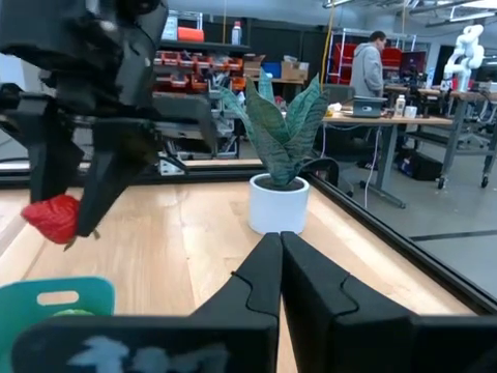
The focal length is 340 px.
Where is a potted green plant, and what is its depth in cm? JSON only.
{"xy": [282, 136], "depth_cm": 46.3}
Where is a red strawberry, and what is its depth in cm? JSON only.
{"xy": [52, 213], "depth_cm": 21.4}
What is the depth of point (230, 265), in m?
0.436
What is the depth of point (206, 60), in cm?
208.7
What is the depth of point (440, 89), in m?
3.027
